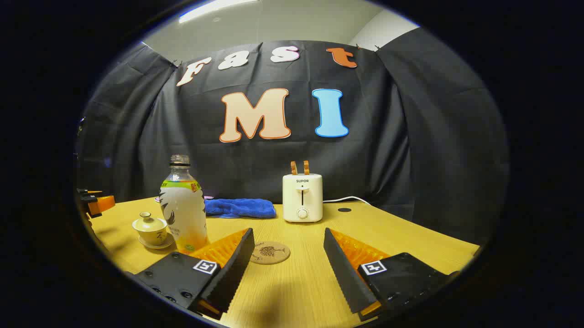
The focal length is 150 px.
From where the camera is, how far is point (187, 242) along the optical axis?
13.2 centimetres

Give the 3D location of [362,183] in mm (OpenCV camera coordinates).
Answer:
(429, 111, 810)

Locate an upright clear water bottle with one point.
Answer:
[184, 207]

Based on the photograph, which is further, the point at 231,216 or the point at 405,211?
the point at 405,211

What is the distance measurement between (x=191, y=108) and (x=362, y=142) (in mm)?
1196

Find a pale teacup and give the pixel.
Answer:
(150,228)

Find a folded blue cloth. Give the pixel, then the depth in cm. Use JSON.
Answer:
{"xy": [239, 207], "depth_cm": 53.4}

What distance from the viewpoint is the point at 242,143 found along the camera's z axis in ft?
2.62

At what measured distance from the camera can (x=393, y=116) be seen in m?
0.77

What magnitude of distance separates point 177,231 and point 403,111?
1.26 meters

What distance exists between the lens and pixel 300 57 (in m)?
0.79

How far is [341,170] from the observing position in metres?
0.81

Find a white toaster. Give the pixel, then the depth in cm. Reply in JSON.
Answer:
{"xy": [301, 197], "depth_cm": 45.2}

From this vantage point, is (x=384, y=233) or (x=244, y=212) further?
(x=244, y=212)

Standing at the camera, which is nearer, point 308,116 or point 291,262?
point 291,262

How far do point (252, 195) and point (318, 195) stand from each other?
19.84 inches

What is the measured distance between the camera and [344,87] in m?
0.81

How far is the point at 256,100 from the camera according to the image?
2.530ft

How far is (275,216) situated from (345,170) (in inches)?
19.53

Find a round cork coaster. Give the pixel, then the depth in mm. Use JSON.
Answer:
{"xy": [269, 252], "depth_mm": 265}

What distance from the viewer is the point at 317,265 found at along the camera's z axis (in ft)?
0.70

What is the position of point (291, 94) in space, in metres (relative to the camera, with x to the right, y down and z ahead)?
(-0.001, -0.508, 0.788)

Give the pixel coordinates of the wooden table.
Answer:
[410, 242]
